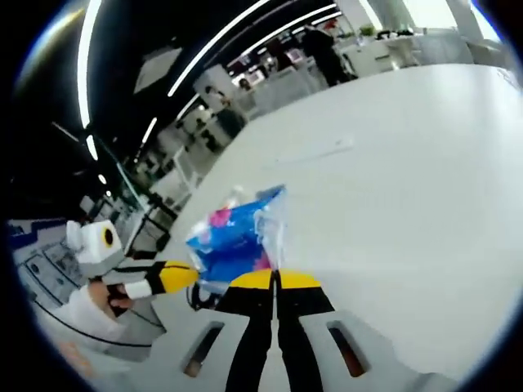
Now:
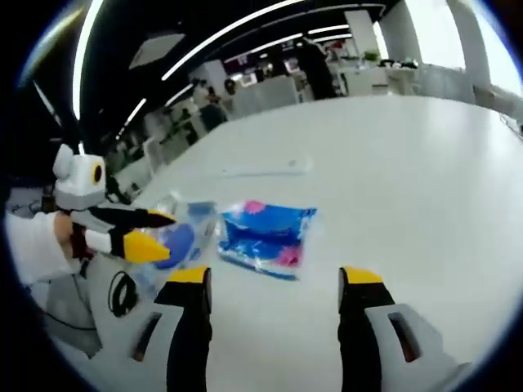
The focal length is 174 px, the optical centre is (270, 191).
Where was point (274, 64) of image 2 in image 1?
[277, 58]
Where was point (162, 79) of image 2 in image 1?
[168, 95]
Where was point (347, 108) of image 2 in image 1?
[363, 88]
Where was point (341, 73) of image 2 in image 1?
[343, 54]
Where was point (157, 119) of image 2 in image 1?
[172, 134]
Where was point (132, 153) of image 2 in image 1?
[155, 172]
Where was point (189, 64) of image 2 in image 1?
[192, 75]
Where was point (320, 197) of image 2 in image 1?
[368, 163]
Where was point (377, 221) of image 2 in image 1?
[413, 173]
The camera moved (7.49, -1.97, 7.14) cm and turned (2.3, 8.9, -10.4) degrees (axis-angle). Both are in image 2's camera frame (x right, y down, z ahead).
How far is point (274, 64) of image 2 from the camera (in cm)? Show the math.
Match in image 1: (277, 58)
Lens distortion: too large to triangulate
Estimated depth ≈ 229.2 cm
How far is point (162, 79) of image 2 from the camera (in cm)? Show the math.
Match in image 1: (168, 95)
Lens distortion: too large to triangulate
Estimated depth ≈ 317.9 cm
